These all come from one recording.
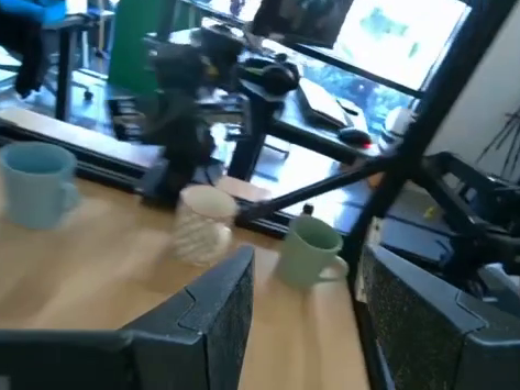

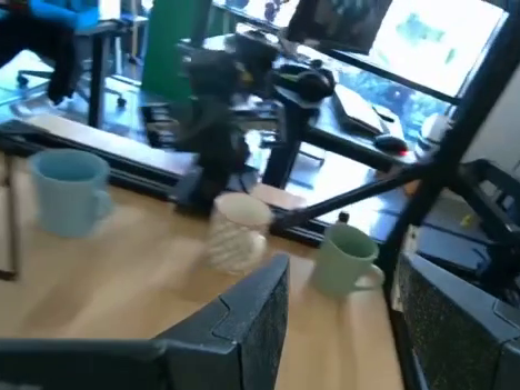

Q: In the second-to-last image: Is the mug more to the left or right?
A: Left
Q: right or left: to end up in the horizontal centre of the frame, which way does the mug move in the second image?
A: Right
